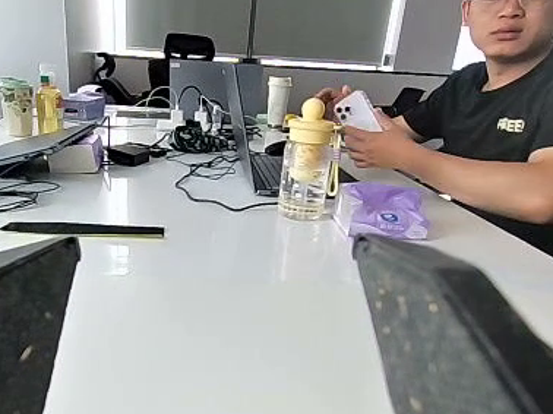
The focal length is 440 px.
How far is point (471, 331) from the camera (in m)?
0.061
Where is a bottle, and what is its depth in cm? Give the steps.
Location: (309, 166)
Edge pixels: (304, 218), (317, 100)
Apparent span = √((317 - 304)² + (218 - 100)²) = 119 px
Physical span ≈ 18.3 cm
Distance = focal length · physical span / apparent span = 440 · 18.3 / 119 = 67.7 cm
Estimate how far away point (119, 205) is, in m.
0.720
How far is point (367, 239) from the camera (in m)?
0.095
